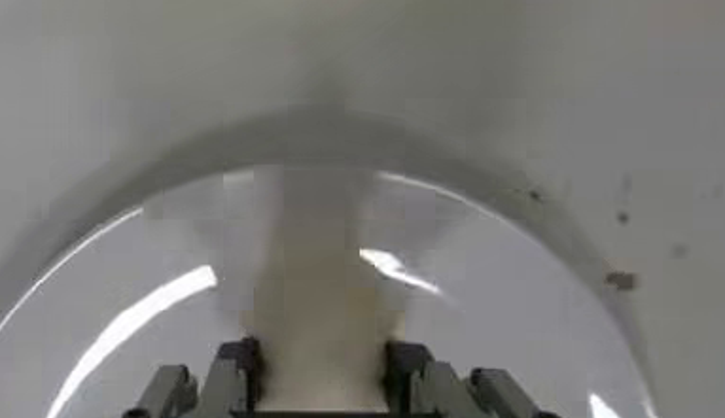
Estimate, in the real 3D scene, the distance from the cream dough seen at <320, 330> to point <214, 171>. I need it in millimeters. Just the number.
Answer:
86
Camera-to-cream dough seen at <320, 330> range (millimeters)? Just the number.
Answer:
278
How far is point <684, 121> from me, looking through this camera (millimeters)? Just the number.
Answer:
316
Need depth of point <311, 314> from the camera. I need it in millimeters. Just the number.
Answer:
276
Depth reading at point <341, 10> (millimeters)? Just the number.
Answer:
283
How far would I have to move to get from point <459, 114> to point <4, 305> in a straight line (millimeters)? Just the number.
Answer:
223
